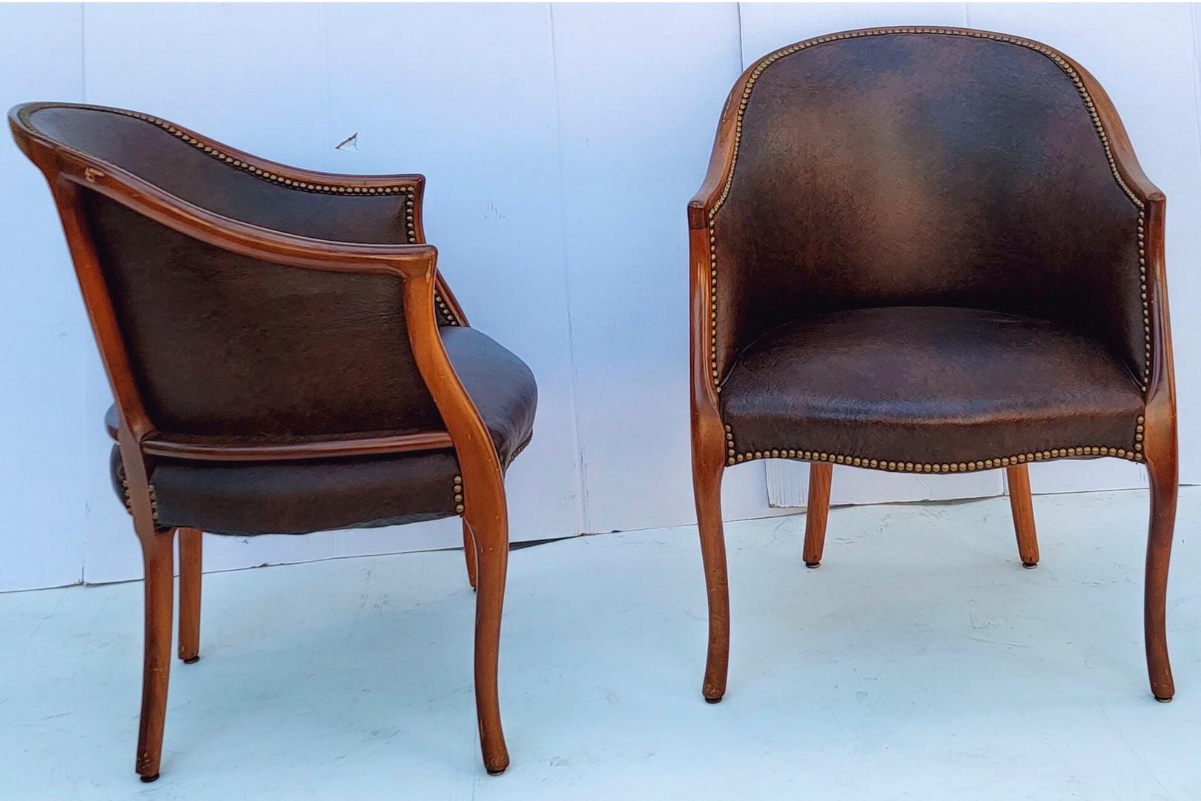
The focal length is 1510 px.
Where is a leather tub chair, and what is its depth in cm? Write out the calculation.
Location: (278, 363)
Edges: (61, 104), (503, 766)
Size in the image = sqrt((503 - 61)**2 + (766 - 104)**2) = 796 px
Physical size ~ 95.0 cm
Distance from the camera = focal length * physical size / size in the image = 1510 * 95.0 / 796 = 180.2 cm
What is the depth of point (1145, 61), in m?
2.500
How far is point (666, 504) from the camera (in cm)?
257.1
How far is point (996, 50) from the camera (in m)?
2.203
